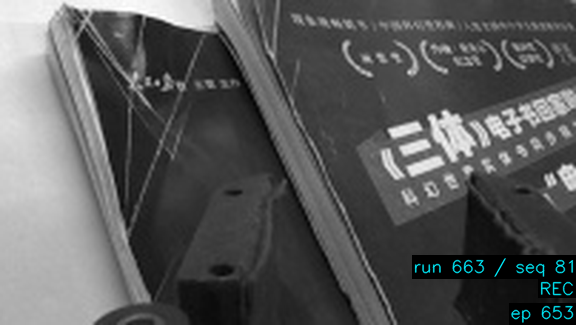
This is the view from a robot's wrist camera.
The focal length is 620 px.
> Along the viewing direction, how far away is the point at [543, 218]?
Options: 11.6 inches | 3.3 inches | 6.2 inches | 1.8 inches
3.3 inches
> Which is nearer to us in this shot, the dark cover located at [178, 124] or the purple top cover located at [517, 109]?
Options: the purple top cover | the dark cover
the dark cover
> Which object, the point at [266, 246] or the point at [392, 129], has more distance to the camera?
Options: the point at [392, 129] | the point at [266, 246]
the point at [392, 129]
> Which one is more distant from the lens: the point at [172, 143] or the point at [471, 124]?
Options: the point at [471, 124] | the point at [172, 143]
the point at [471, 124]
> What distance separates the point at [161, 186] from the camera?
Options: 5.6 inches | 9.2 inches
5.6 inches
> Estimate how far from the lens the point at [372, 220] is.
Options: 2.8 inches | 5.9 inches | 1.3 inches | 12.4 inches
5.9 inches
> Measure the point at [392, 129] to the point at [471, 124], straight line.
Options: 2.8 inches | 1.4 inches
1.4 inches
